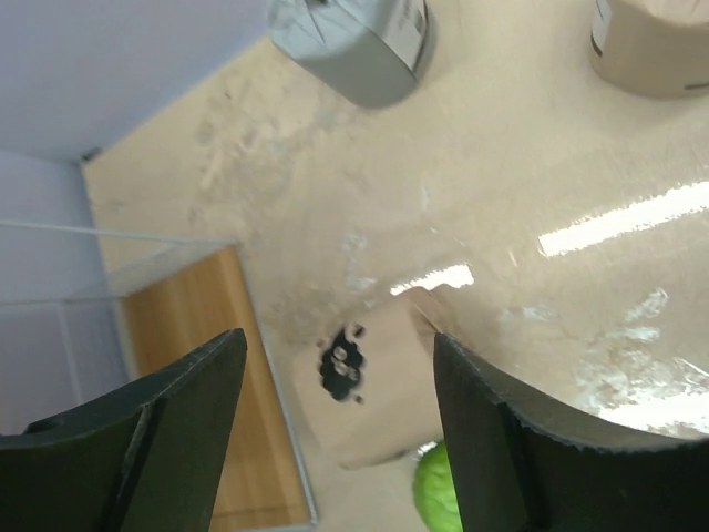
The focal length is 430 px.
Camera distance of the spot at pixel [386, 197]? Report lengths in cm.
39.5 cm
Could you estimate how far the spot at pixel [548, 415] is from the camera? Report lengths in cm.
7.9 cm
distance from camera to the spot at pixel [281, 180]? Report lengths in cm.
44.4 cm
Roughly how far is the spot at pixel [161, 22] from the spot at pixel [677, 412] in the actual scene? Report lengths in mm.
557 mm
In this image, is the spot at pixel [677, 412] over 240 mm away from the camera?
yes
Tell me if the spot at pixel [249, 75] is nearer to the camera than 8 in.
no
